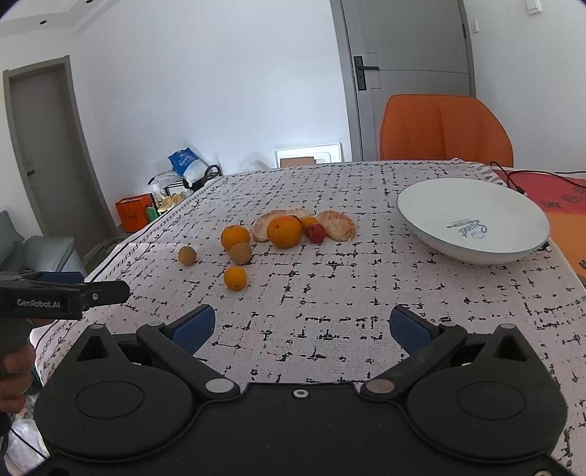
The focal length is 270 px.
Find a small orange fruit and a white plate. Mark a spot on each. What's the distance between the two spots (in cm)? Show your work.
Small orange fruit: at (234, 276), depth ≈ 27.8 cm
White plate: at (479, 222), depth ≈ 31.1 cm
Gap across the image ≈ 31.4 cm
Depth gap = 31.1 - 27.8 = 3.3 cm
Total distance = √(gap across the image² + depth gap²) = √(31.4² + 3.3²) = 31.6 cm
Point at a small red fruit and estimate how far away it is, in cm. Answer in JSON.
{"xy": [316, 232], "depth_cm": 33.3}
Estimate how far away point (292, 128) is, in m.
1.77
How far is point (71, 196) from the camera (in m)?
1.91
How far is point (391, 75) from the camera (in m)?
1.43
